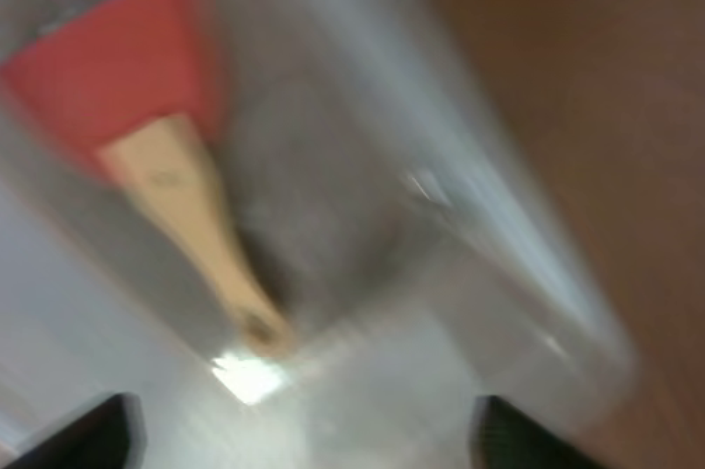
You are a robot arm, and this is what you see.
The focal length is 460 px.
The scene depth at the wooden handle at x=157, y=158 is 0.208 metres.
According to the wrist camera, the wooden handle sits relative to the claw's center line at 0.022 metres up.
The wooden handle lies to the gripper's left.
